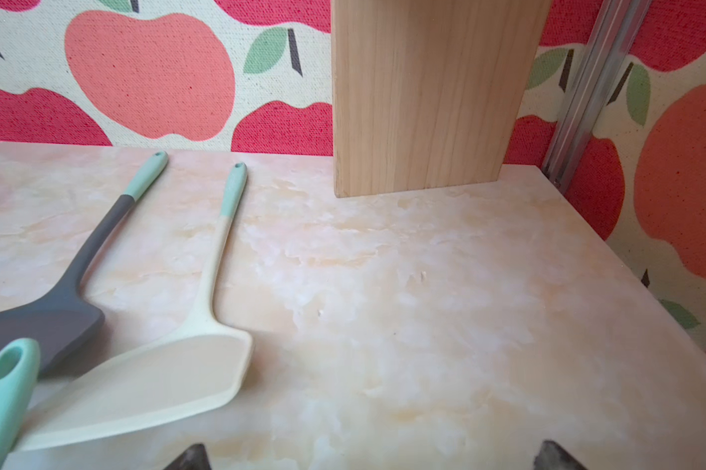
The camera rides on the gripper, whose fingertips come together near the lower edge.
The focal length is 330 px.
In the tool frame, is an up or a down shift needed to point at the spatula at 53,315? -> The gripper should go down.
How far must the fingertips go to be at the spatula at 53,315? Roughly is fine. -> My estimate: 23cm.
